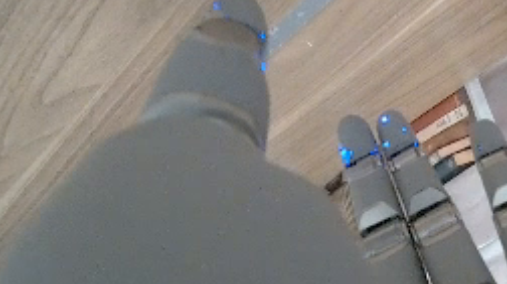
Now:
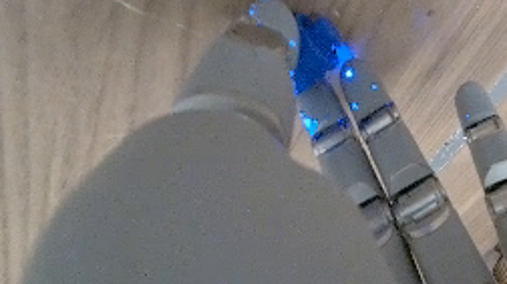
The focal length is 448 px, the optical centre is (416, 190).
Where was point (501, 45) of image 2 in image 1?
out of view
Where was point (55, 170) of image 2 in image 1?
out of view
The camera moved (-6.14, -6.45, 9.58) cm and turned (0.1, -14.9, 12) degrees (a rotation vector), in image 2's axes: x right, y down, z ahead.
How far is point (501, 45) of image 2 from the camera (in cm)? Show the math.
In image 1: out of view, so can't triangulate
Depth ≈ 21.4 cm
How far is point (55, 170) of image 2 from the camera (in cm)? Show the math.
In image 1: out of view, so can't triangulate
Depth ≈ 14.1 cm
